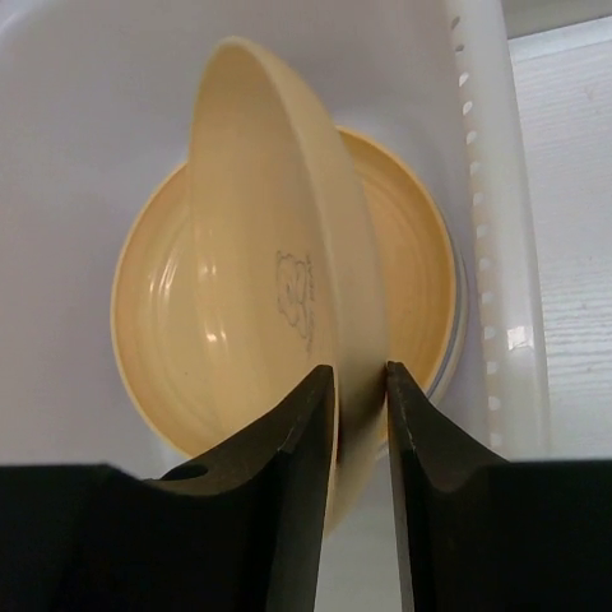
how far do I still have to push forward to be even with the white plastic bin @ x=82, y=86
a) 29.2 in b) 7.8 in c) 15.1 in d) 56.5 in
b) 7.8 in
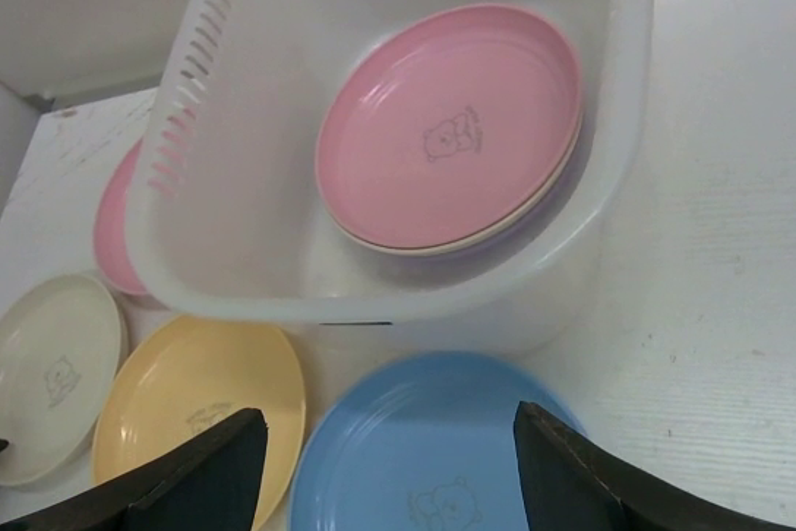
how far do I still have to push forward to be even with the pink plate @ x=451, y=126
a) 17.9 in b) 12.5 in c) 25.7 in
b) 12.5 in
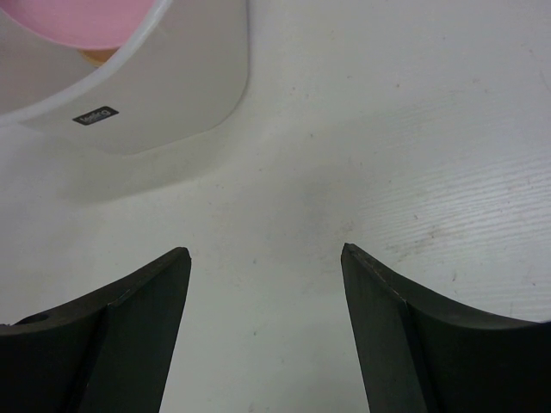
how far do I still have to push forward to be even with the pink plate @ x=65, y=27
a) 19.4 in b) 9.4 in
b) 9.4 in
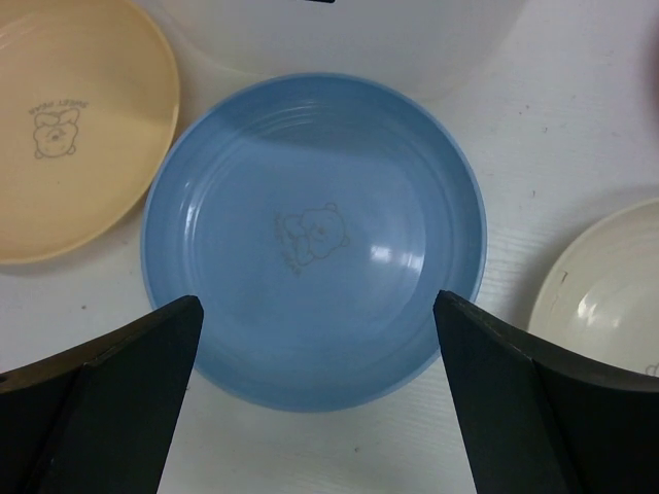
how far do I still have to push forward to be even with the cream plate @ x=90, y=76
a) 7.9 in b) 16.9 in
a) 7.9 in
